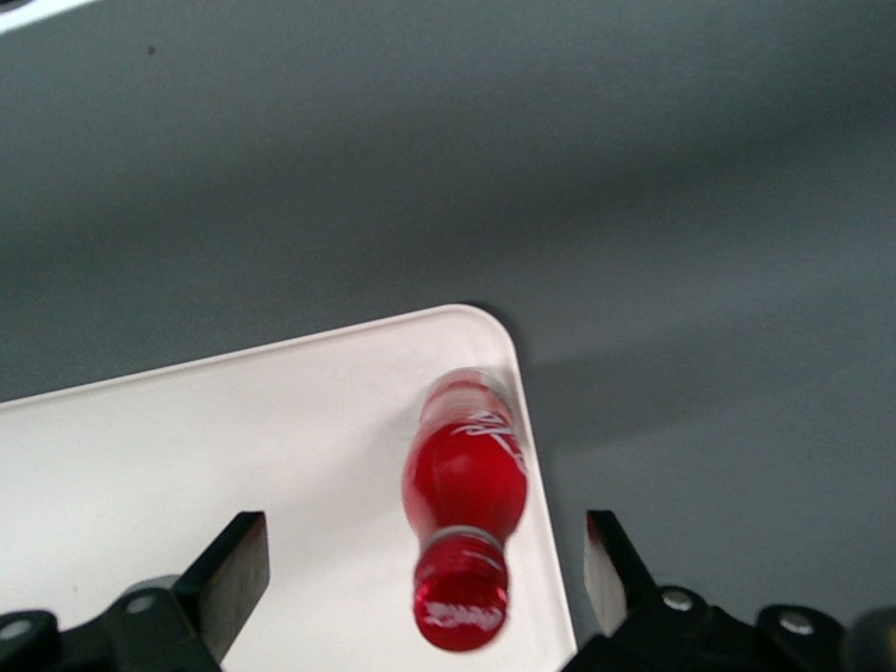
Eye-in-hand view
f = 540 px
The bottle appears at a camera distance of 197 mm.
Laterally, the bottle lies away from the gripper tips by 14 mm to the right.
